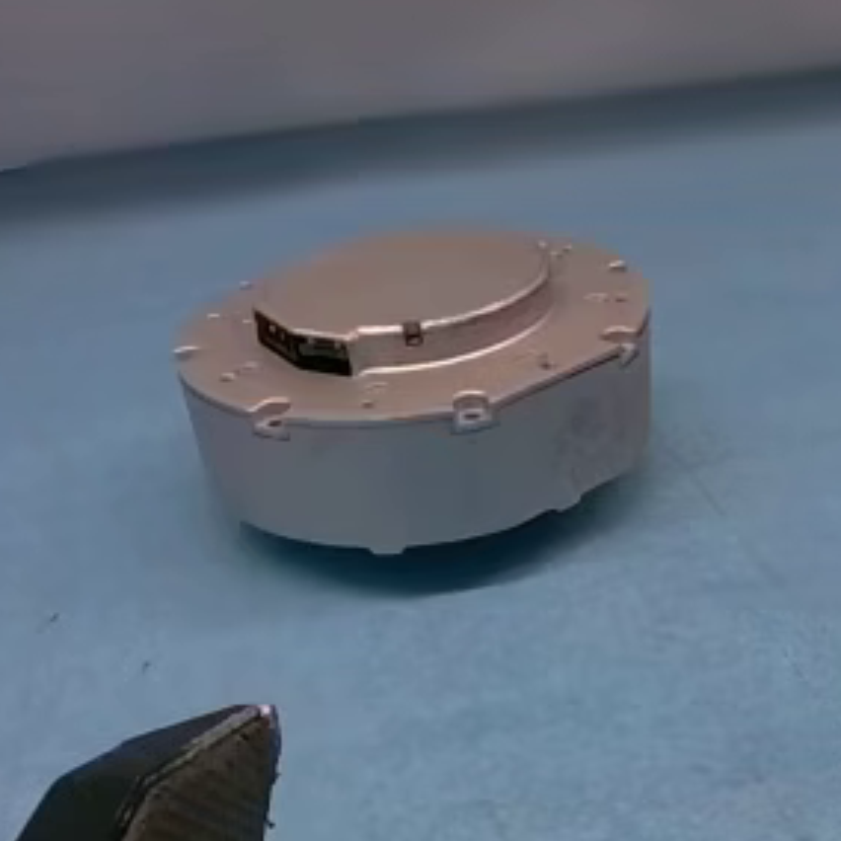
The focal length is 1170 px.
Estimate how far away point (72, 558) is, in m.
0.25
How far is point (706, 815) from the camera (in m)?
0.18
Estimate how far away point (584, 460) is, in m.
0.25
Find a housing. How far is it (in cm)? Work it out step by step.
Pixel: (419, 442)
Endpoints: (194, 427), (650, 348)
Size in the image = √((650 - 194)² + (427 - 348)²) = 463 px
True size ≈ 9.6 cm
Depth = focal length × true size / size in the image = 1170 × 9.6 / 463 = 24.3 cm
